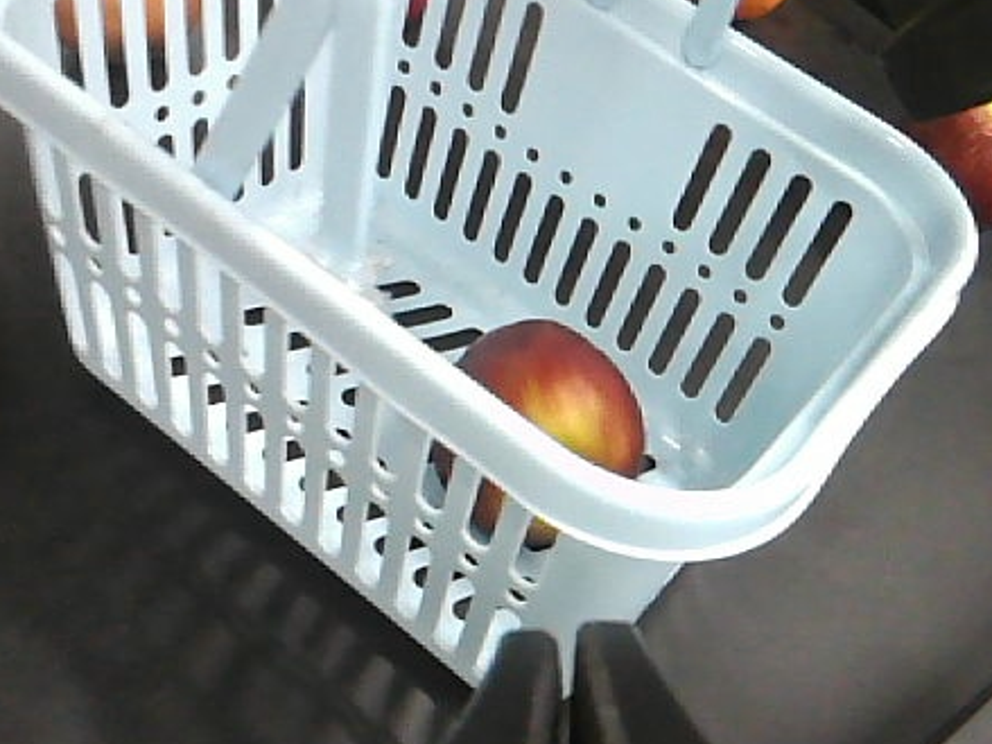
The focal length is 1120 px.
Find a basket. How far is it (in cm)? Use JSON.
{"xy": [360, 220], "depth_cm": 26.0}
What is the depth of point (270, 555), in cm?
37.0
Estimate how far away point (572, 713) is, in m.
0.101
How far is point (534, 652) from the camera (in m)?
0.109
